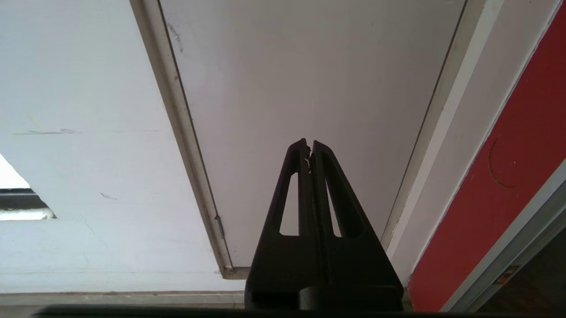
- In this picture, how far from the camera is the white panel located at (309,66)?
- 54.4 cm
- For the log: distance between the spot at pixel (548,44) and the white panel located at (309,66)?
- 38.8 cm
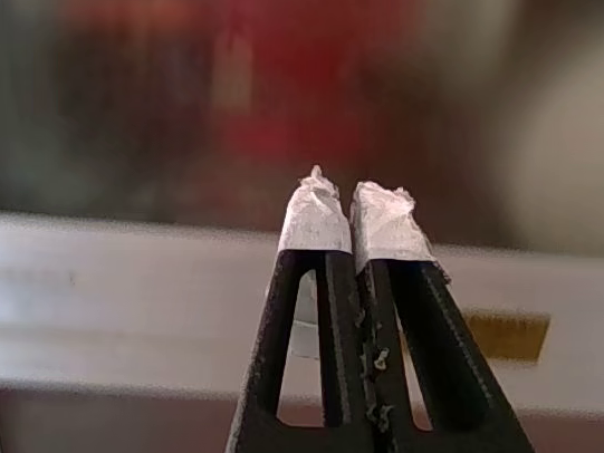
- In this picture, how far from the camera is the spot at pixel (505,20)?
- 34.2 cm
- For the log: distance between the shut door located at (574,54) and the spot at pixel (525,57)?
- 2.5 cm
